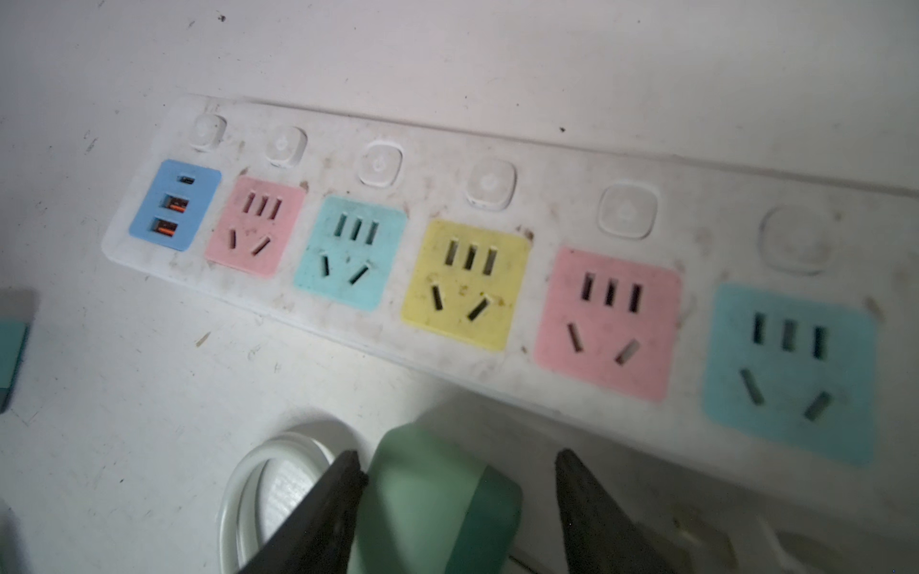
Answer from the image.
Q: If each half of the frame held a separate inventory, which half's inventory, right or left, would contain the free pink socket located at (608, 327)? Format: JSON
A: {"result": "right"}
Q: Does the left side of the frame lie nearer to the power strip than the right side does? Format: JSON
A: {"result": "no"}
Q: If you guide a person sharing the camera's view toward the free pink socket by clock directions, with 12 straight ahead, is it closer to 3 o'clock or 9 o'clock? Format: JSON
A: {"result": "3 o'clock"}
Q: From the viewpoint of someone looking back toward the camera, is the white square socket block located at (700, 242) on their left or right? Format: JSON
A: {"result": "left"}
